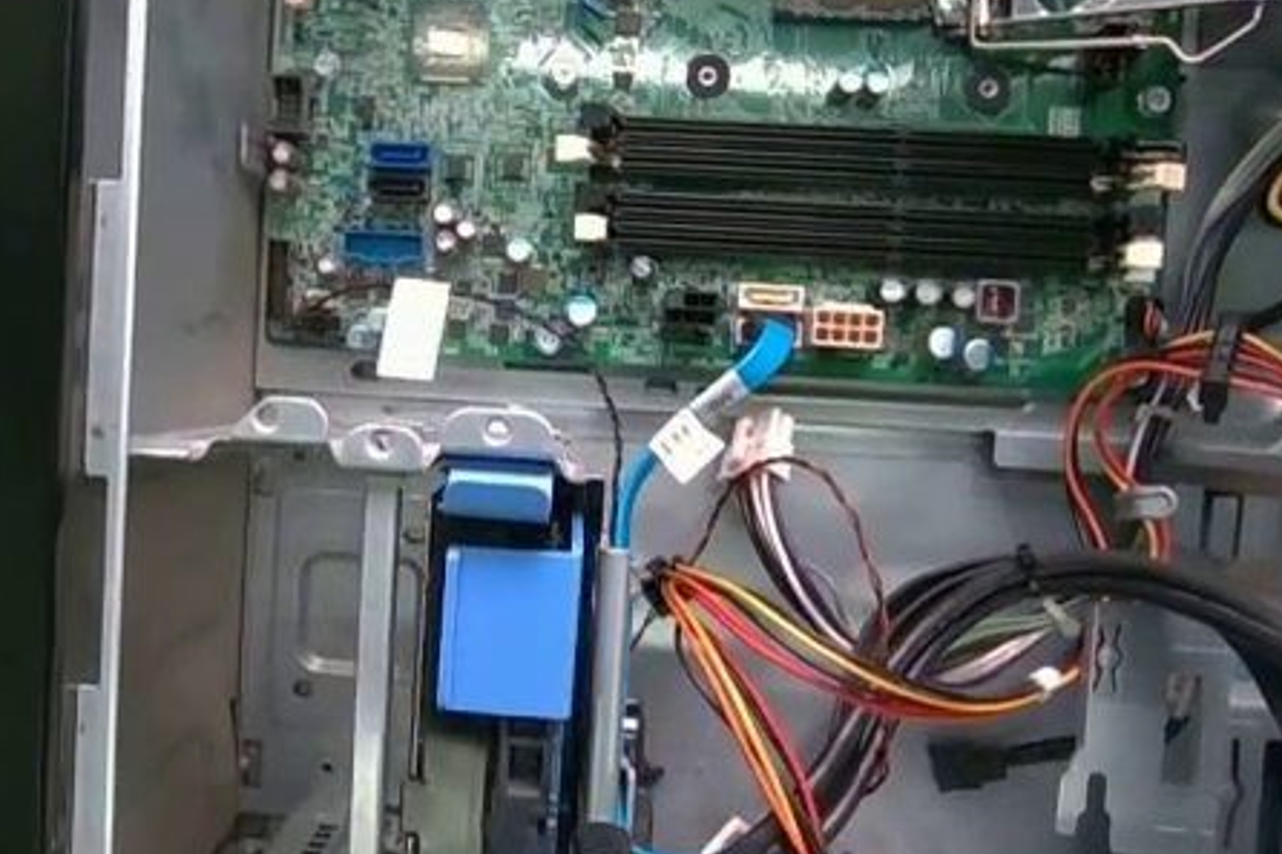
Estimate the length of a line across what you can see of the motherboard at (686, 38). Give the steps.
Actual size ~ 24.4 cm
Edges: (279, 16), (1181, 66)
Size in the image = sqrt((1181 - 279)**2 + (66 - 16)**2) = 903 px
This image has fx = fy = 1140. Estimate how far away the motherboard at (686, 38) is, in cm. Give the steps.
Depth = focal length * actual size / size in the image = 1140 * 24.4 / 903 = 30.8 cm
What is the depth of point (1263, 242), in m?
0.311
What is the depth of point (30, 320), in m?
0.165
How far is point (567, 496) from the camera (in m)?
0.181
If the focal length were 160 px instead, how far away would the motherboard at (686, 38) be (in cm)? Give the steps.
Depth = focal length * actual size / size in the image = 160 * 24.4 / 903 = 4.3 cm
